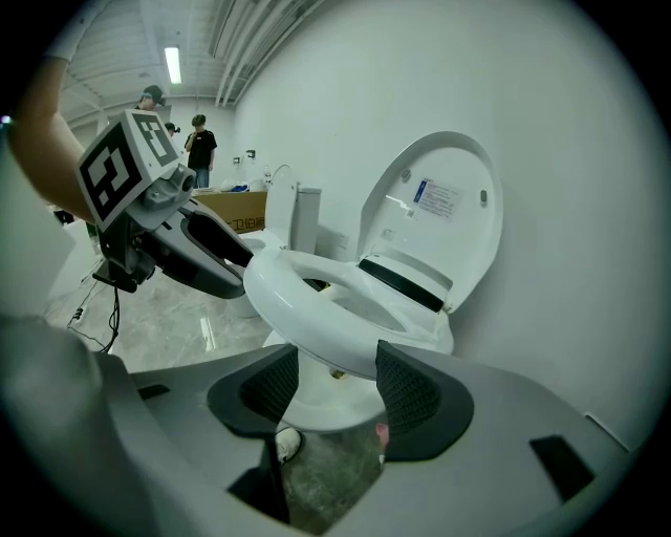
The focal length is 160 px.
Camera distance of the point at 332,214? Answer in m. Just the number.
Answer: 0.961
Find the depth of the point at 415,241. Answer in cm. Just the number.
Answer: 49.7
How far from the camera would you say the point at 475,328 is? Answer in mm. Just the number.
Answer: 481
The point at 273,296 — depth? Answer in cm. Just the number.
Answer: 11.1
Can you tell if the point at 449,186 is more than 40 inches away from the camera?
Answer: no
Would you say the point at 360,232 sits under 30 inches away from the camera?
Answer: yes
